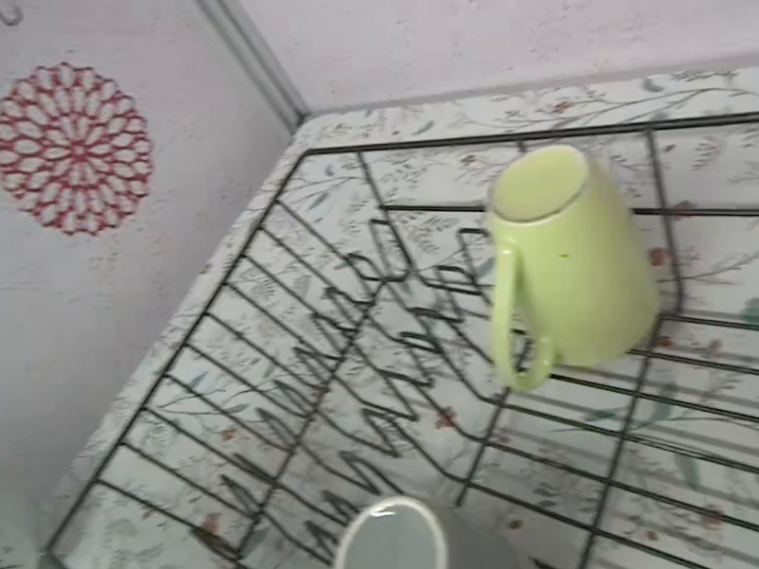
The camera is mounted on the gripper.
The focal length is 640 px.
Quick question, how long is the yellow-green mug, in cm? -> 12.0 centimetres
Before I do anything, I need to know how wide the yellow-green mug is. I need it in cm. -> 8.3 centimetres
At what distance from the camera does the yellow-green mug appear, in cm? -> 33.5 centimetres
